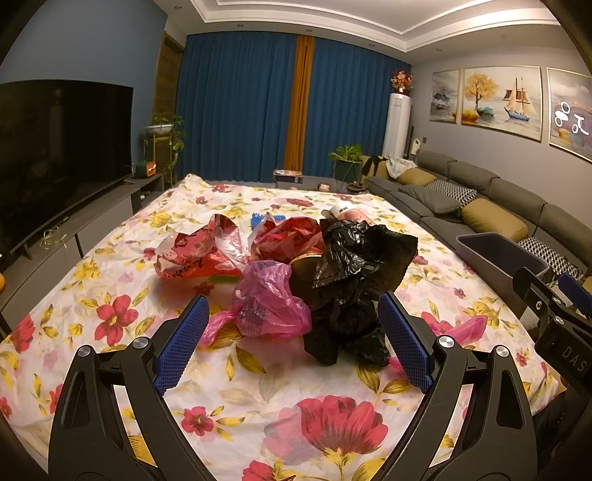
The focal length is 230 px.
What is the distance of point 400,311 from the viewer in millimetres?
92

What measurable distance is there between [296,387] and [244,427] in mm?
65

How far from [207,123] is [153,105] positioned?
97.2cm

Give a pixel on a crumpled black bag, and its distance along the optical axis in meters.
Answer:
[356,281], 0.196 meters

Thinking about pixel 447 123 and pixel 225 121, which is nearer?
pixel 447 123

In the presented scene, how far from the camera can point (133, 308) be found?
9.10 inches

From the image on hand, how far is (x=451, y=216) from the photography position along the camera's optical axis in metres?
1.668

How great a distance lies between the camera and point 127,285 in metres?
0.262

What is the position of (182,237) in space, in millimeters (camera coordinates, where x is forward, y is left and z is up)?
(272, 149, 4)

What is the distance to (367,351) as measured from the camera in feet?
0.686

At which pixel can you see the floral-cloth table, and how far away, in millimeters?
(110,266), 286 millimeters

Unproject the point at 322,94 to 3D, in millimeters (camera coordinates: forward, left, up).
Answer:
(2830, -400, 2128)

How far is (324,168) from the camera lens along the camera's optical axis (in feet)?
10.968

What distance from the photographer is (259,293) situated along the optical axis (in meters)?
0.201

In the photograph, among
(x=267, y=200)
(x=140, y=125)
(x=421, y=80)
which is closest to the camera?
(x=267, y=200)

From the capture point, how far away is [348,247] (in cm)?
22.9

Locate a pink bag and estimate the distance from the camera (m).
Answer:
[271, 300], 0.195 m

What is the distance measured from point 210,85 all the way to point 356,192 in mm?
2887

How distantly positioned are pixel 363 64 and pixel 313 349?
12.628 ft

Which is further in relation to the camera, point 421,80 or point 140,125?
point 421,80

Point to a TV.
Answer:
(54,155)
